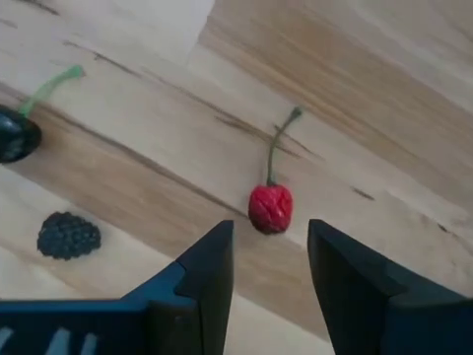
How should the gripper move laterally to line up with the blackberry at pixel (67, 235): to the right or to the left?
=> left
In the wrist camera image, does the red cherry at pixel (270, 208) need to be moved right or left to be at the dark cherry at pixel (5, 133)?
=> left
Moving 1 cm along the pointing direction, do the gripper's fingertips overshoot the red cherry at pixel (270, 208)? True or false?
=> false
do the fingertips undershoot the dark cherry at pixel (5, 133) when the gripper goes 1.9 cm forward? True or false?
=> true
